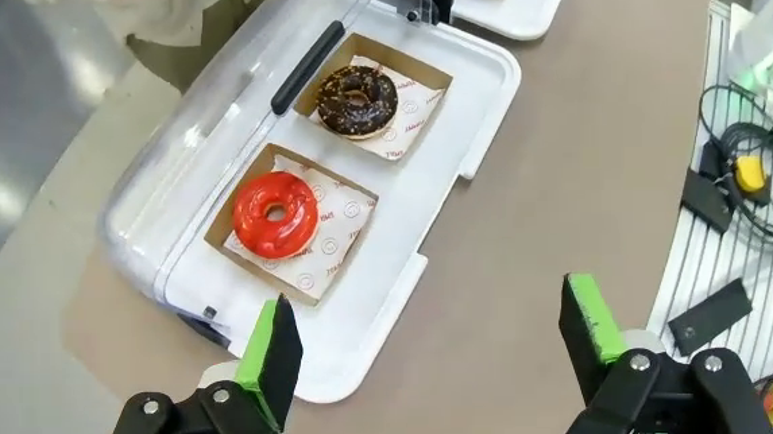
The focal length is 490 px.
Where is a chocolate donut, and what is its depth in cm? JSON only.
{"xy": [356, 99], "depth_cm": 55.7}
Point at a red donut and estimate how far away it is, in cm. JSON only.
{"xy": [273, 240], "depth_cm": 47.6}
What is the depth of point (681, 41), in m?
0.63
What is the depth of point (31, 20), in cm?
192.7
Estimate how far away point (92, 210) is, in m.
1.45
